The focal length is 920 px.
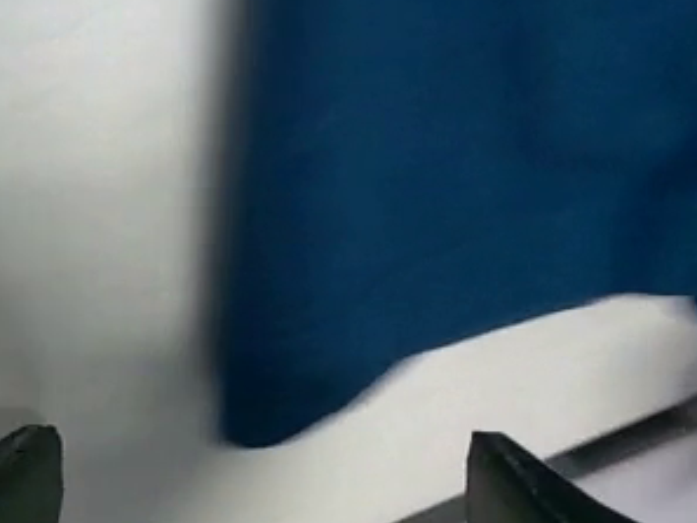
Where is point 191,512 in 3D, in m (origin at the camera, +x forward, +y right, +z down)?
(0.175, -0.031, 0.049)

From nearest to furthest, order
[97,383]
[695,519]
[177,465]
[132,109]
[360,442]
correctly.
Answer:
[132,109]
[97,383]
[177,465]
[360,442]
[695,519]

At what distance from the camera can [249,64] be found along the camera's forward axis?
132 mm

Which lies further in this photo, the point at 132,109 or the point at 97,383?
the point at 97,383

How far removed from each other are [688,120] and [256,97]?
11.0 centimetres

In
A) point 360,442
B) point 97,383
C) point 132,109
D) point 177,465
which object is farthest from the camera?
point 360,442

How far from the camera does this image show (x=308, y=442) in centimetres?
18.6

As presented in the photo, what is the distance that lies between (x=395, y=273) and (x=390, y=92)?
0.118 ft

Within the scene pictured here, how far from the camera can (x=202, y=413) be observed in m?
0.163

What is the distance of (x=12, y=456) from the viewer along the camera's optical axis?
12.1 centimetres

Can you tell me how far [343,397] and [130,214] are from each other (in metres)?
0.062

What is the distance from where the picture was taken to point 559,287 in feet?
0.673

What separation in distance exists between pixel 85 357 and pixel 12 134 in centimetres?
4.0

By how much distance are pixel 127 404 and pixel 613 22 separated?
0.358ft

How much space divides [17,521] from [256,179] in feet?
0.196

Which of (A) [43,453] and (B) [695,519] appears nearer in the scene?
(A) [43,453]

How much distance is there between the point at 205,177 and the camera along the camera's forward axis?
13.7cm

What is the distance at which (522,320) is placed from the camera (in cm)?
20.4

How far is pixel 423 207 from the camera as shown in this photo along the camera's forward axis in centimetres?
16.4

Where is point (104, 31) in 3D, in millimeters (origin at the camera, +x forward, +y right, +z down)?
(116, -31, -29)

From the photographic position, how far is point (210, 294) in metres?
0.150

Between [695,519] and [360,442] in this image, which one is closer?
[360,442]

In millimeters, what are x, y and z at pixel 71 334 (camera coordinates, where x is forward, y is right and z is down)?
(136, -42, 11)
